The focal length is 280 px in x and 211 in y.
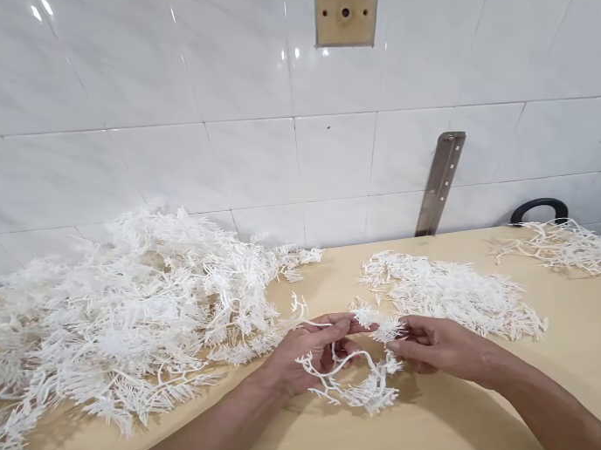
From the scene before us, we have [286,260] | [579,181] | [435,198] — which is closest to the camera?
[286,260]

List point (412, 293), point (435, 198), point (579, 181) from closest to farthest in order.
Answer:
point (412, 293), point (435, 198), point (579, 181)

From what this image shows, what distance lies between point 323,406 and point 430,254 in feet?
1.523

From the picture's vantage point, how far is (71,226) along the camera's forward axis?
0.551 m

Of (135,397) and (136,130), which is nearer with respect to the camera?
(135,397)

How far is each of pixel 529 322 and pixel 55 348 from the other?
689mm

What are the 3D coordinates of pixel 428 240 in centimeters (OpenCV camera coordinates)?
(31.3, 5.1, 67.5)

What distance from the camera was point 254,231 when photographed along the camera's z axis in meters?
0.615

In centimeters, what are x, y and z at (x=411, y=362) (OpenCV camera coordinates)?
(14.2, 23.2, 31.8)

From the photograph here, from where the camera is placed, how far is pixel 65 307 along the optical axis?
1.270ft

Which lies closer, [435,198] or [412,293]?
[412,293]

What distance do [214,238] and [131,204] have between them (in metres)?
0.215

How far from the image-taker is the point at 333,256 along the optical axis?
1.989 feet

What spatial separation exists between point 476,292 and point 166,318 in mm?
472

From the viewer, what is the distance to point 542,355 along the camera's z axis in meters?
0.338

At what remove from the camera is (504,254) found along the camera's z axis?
58.2cm

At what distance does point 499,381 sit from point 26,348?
2.018 ft

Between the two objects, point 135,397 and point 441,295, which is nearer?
point 135,397

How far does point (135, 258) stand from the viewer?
441mm

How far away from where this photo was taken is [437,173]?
62.0 cm

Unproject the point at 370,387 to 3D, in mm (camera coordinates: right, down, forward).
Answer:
(76, 231, 262)

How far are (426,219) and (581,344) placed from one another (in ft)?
1.351

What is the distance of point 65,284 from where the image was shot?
408 millimetres
